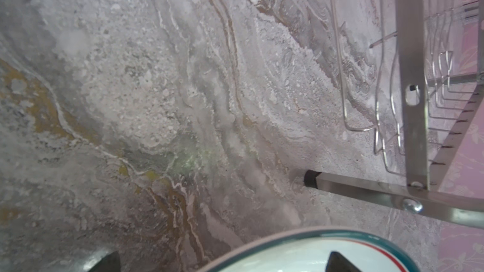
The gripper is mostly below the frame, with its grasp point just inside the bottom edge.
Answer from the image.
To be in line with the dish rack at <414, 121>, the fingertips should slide 11.9 centimeters right.
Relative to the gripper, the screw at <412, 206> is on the right.
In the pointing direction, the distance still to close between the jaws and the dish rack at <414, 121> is 6.2 centimeters.
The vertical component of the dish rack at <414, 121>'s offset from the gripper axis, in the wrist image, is 3.9 centimeters up.
